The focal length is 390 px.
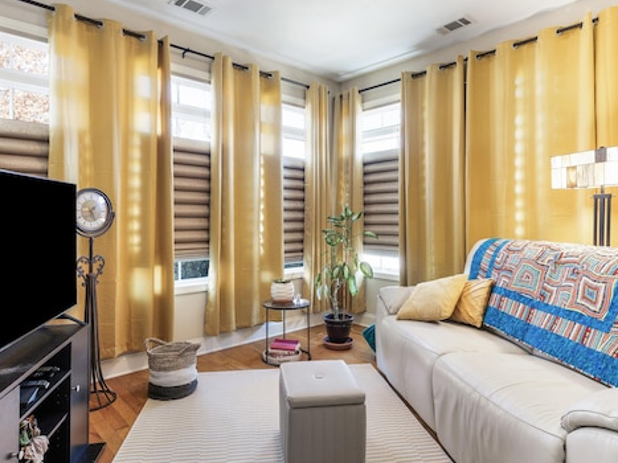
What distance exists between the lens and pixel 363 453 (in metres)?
1.80

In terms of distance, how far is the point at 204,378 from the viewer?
9.60ft

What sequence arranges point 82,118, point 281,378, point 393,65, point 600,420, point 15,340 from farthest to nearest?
point 393,65
point 82,118
point 281,378
point 15,340
point 600,420

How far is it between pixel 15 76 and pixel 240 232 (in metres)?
2.00

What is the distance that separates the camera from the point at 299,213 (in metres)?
4.23

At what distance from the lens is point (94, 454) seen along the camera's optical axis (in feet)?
6.43

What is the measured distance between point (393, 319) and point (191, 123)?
7.78 feet

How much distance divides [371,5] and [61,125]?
7.91 ft

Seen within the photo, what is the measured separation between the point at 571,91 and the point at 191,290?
11.0 ft

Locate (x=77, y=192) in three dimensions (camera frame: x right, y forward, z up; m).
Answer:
(-1.38, 2.32, 0.23)

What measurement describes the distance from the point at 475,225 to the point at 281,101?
220 cm

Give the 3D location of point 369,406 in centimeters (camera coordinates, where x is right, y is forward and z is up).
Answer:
(38, 249, -110)

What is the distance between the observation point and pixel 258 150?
146 inches

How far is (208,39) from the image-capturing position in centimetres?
348

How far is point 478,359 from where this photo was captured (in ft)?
6.60

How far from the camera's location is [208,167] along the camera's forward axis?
348 centimetres

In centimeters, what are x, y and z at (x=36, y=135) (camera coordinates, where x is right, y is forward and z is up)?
(-182, 258, 64)

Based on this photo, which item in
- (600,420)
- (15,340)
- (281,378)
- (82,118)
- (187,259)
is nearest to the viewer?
(600,420)

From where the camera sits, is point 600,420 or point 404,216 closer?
point 600,420

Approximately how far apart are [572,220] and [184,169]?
304 cm

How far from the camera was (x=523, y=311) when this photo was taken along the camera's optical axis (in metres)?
2.35

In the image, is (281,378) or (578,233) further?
(578,233)

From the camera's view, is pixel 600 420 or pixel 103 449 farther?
pixel 103 449
